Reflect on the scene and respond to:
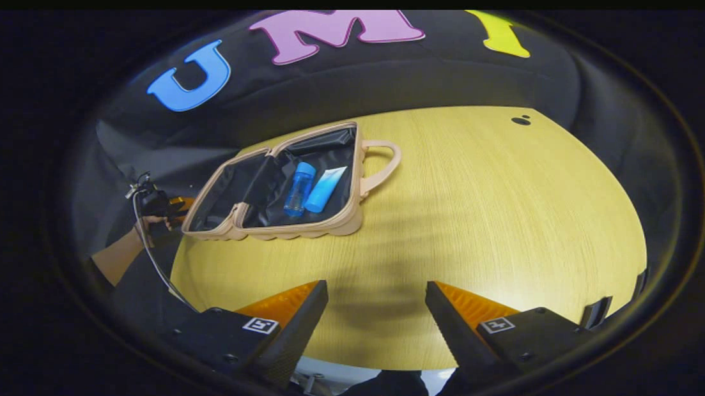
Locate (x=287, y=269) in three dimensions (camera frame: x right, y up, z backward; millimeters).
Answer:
(-110, -130, -286)

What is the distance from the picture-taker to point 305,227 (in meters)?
0.267

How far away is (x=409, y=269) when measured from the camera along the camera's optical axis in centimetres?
22.3

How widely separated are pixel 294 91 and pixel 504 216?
1.980 feet

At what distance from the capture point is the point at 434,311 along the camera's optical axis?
0.103 meters

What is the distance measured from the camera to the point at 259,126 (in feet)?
1.977

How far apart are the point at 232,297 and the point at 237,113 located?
64.2 centimetres

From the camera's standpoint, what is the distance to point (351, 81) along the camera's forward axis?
16.88 inches

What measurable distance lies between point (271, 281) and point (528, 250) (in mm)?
413

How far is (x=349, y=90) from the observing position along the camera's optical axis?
0.462 metres

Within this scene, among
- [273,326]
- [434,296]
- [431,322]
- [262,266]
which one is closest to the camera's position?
[273,326]

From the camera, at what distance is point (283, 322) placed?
0.074 m

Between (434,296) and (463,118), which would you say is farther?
(463,118)

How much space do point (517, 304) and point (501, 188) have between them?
210 millimetres

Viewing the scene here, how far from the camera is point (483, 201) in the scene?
9.53 inches

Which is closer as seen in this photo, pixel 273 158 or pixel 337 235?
pixel 337 235

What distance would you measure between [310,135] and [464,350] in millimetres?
500

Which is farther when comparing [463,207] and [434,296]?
[463,207]

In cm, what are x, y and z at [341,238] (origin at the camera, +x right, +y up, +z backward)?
(-1.7, -6.9, -28.8)

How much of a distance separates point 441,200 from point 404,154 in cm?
14.6

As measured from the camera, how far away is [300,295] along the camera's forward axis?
0.373 feet

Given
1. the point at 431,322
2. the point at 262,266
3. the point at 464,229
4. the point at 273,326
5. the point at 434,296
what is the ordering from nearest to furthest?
the point at 273,326, the point at 434,296, the point at 431,322, the point at 464,229, the point at 262,266

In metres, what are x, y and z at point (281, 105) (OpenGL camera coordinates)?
(-0.232, 0.342, -0.510)
